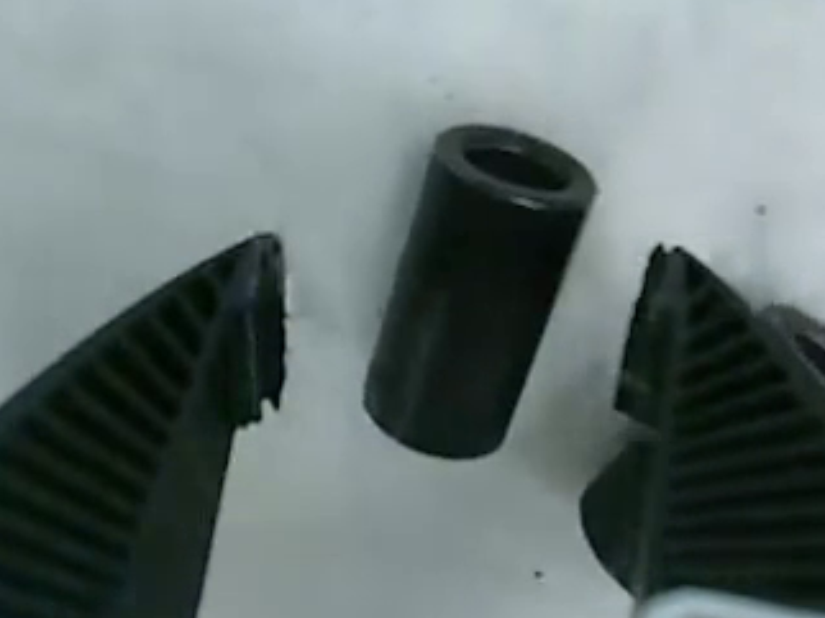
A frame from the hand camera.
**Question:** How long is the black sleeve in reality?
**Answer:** about 43 millimeters

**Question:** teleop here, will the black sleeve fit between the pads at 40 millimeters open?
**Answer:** yes

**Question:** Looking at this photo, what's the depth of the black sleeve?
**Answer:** about 139 millimeters

